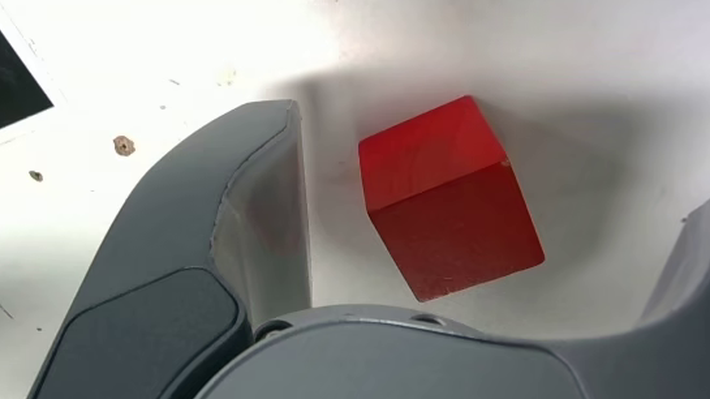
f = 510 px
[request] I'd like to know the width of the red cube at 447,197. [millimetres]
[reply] 39 mm
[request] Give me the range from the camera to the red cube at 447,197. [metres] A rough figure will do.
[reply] 0.14 m
